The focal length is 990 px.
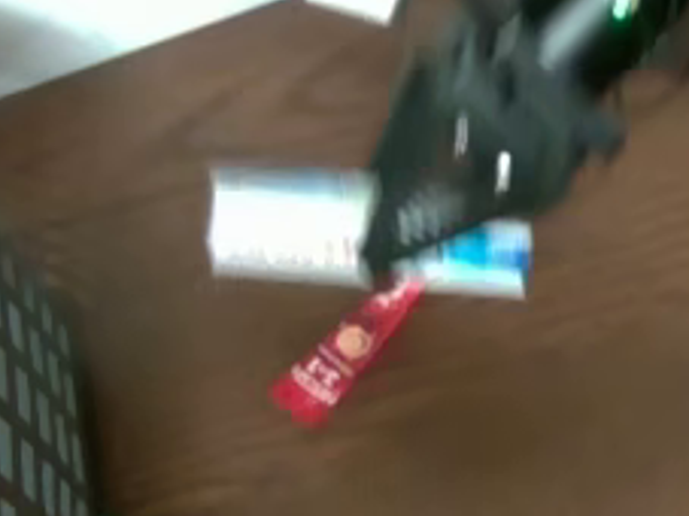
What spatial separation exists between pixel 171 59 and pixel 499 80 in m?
0.440

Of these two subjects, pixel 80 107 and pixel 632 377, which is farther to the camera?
pixel 80 107

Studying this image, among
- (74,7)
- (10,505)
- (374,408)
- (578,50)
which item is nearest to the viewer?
(578,50)

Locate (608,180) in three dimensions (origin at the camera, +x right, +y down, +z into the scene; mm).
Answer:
(162, -47, 588)

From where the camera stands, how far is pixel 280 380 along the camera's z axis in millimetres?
570

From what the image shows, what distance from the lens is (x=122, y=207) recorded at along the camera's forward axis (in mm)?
673

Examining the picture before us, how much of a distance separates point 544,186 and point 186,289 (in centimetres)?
32.5

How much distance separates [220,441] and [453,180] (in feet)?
0.885

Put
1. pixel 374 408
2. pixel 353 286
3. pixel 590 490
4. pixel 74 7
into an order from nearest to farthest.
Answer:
1. pixel 590 490
2. pixel 374 408
3. pixel 353 286
4. pixel 74 7

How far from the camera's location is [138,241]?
65.5cm

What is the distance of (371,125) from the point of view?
2.157 feet

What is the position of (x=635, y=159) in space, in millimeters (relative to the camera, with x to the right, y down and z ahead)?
(180, -61, 590)

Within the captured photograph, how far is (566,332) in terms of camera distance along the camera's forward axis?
1.783 feet

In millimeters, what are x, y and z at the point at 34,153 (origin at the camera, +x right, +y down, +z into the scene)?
(-203, -71, 716)

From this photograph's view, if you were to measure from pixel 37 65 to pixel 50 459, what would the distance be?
0.353 meters

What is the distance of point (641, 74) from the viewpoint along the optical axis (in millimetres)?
623

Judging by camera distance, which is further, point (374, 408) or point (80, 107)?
point (80, 107)

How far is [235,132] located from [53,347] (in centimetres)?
20.1

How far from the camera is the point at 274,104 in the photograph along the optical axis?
688 mm

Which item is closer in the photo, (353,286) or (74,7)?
(353,286)

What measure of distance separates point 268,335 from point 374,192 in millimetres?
238

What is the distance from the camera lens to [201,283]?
0.625 metres

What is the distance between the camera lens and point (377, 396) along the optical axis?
55.5 centimetres
